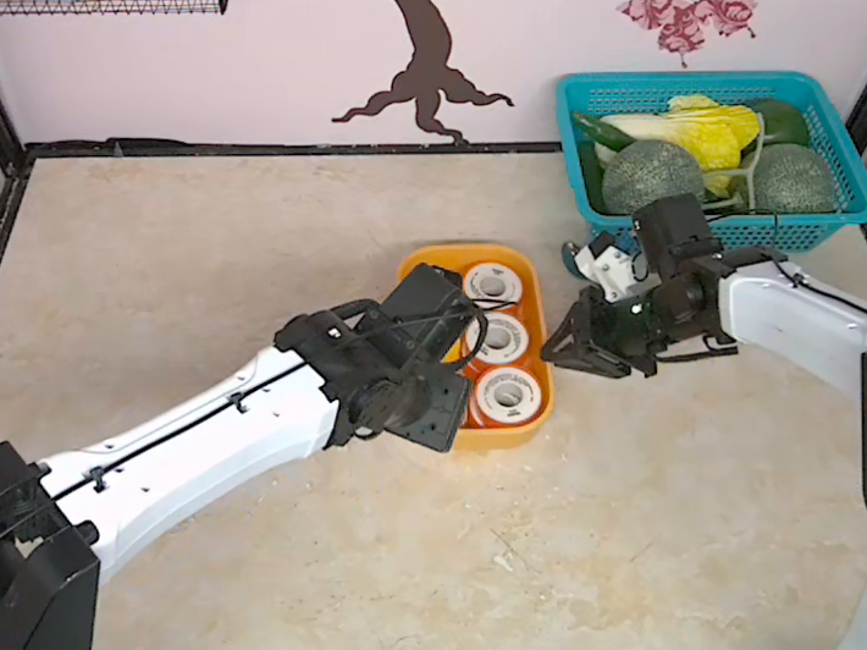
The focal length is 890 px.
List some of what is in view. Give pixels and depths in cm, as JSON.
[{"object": "teal plastic basket", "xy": [584, 93], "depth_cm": 118.3}]
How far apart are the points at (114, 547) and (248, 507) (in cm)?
46.8
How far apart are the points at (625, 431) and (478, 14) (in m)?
0.543
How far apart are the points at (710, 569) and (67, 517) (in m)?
0.668
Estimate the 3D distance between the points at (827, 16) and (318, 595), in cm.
92.8
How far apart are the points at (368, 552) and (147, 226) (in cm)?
52.5
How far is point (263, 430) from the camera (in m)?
0.530
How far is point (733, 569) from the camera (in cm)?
87.4
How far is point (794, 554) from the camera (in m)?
0.879
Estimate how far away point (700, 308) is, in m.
0.734
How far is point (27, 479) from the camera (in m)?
0.457
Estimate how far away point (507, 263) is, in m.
1.039
